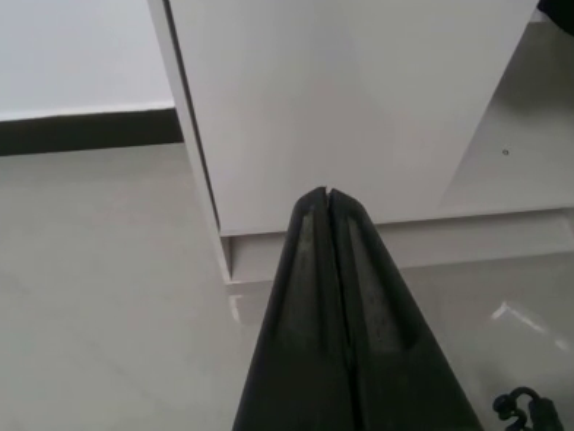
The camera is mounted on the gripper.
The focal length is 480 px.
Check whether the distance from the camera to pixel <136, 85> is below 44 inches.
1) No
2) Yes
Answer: 2
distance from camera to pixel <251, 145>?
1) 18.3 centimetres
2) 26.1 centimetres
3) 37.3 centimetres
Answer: 3
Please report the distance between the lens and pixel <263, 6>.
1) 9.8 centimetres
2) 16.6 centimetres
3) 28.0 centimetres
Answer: 3
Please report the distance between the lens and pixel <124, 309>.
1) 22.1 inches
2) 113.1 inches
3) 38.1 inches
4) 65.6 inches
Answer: 1
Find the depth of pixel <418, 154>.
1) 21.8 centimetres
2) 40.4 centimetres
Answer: 2
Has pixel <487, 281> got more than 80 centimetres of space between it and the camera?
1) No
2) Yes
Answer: 1
